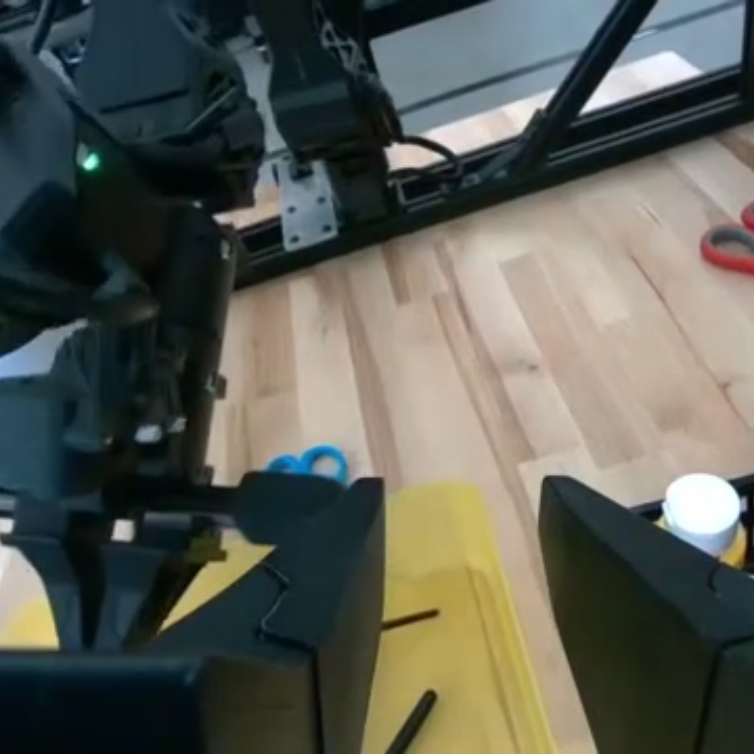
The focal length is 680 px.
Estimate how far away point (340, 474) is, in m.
0.44
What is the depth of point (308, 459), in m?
0.45
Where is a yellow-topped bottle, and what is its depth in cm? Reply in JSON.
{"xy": [702, 503], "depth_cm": 25.4}
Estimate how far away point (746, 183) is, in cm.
53.8
